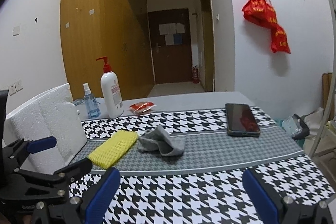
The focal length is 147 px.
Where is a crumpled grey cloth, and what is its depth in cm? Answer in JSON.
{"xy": [161, 141], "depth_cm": 25.7}
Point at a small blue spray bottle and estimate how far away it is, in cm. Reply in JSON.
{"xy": [91, 103], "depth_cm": 44.6}
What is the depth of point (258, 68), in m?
1.185
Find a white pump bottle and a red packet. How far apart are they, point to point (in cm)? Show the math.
White pump bottle: pixel (110, 92), depth: about 39.9 cm
Red packet: pixel (142, 106), depth: about 43.9 cm
Gap across the image: about 10.3 cm
Depth gap = 43.9 - 39.9 = 4.0 cm
Straight-line distance = sqrt(gap across the image^2 + depth gap^2) = sqrt(10.3^2 + 4.0^2) = 11.0 cm
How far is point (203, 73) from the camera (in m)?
2.988
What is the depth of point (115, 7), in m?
1.281
